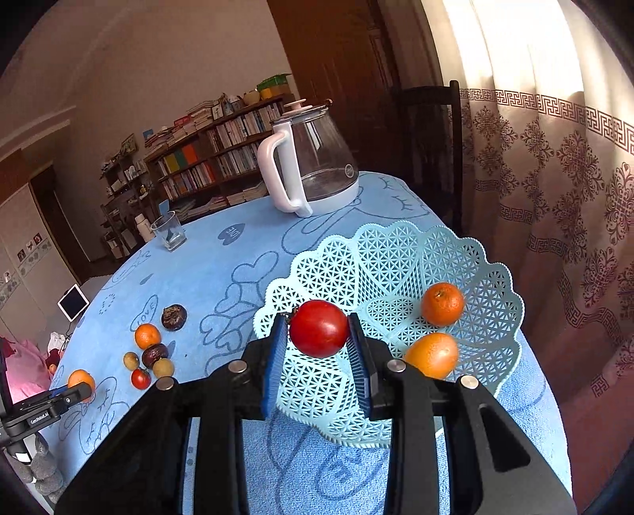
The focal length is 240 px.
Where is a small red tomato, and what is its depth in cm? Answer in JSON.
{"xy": [317, 331], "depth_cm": 10.6}
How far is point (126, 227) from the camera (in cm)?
185.8
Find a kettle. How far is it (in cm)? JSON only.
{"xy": [317, 181], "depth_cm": 40.8}
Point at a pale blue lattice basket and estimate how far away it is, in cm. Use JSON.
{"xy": [377, 274], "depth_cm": 25.7}
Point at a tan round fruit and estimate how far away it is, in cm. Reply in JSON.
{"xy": [163, 367], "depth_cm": 22.0}
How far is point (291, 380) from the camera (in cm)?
17.0
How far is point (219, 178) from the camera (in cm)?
200.7
